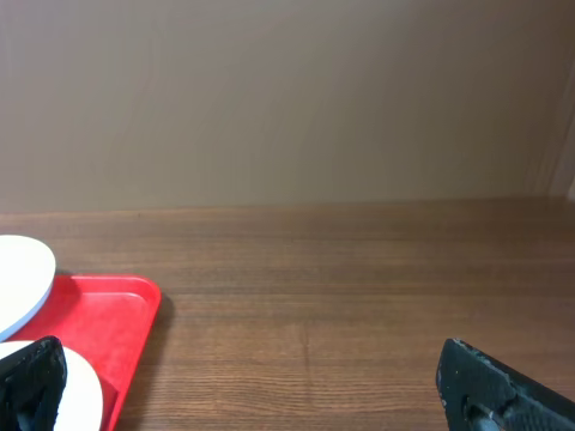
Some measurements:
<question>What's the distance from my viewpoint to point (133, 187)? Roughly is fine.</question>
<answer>24 in.</answer>
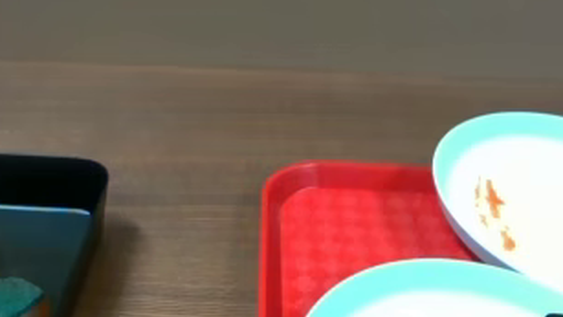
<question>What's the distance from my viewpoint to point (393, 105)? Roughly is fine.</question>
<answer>22 in.</answer>
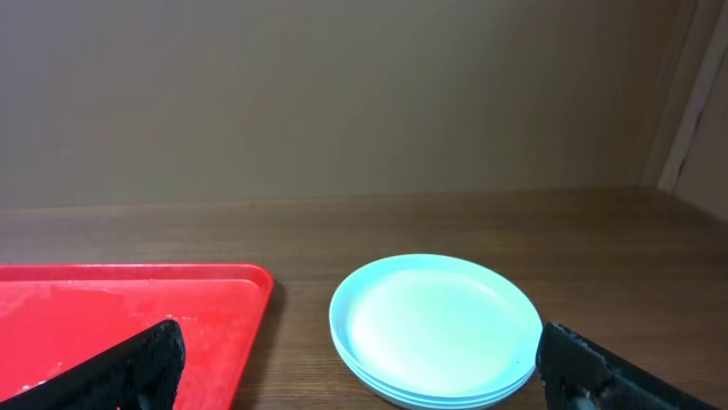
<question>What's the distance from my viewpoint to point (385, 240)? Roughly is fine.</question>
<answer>20 in.</answer>
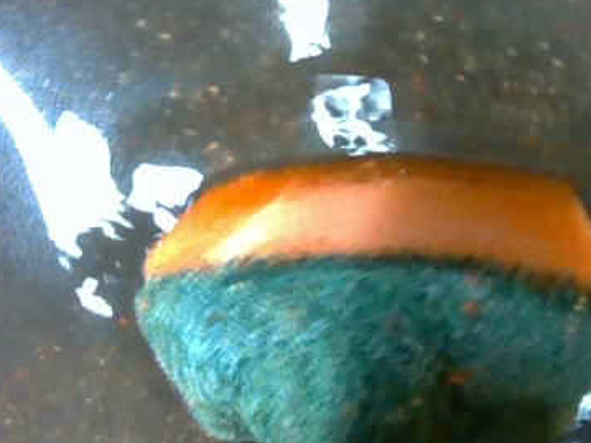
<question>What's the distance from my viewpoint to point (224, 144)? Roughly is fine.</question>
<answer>3 in.</answer>
